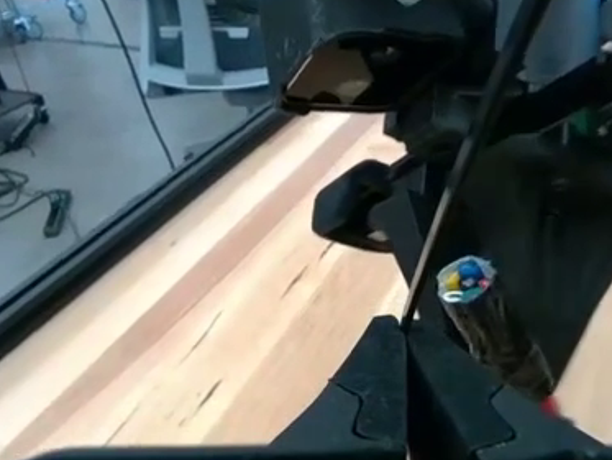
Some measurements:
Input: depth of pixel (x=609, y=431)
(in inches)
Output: about 9.0 in
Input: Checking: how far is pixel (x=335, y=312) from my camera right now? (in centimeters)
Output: about 31.3 cm
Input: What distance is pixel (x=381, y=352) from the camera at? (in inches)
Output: about 3.3 in
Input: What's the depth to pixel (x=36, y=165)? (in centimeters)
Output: about 235.0 cm
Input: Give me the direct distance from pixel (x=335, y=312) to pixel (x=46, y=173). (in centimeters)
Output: about 226.4 cm
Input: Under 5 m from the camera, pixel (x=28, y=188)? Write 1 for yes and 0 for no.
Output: 1
